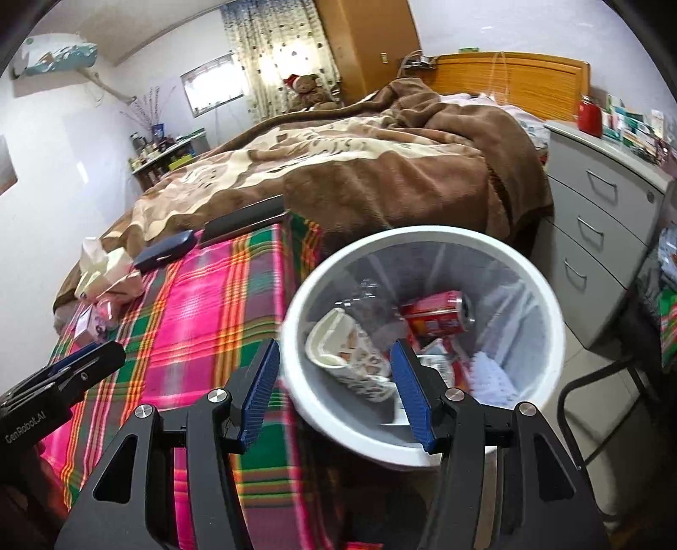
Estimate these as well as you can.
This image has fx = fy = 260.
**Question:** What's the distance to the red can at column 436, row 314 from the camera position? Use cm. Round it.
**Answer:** 27 centimeters

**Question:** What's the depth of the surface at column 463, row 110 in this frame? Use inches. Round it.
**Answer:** 25 inches

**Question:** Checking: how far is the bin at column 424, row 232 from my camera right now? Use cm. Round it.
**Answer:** 27 centimeters

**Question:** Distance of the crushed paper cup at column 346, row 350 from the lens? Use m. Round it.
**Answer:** 0.22 meters

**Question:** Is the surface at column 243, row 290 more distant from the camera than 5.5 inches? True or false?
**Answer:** True

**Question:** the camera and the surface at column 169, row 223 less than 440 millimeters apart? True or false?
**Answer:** False

